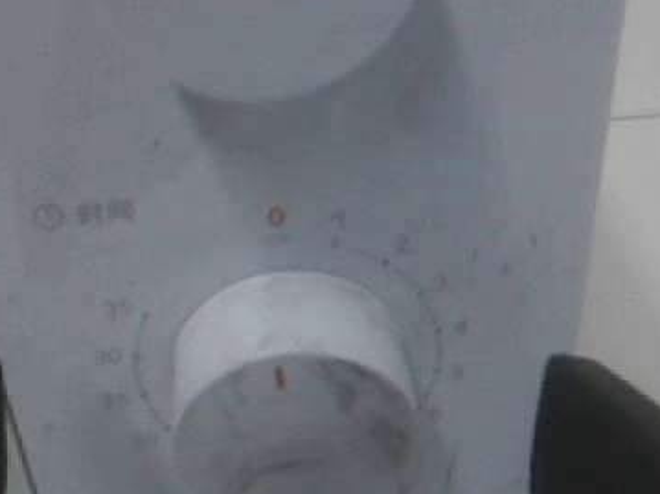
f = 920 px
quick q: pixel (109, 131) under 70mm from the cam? no
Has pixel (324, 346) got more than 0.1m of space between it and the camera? yes
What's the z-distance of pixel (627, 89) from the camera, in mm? 453mm
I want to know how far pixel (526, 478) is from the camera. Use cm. 17.0cm
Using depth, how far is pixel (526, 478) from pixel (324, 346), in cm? 6.1cm
